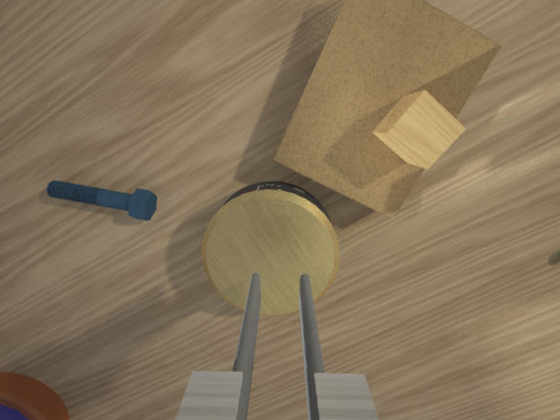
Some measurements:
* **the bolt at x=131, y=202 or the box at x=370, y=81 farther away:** the bolt
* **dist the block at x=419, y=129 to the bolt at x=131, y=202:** 169 millimetres
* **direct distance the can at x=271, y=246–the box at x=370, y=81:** 105 millimetres
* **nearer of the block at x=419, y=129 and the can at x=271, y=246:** the block
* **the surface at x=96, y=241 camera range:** 209 millimetres
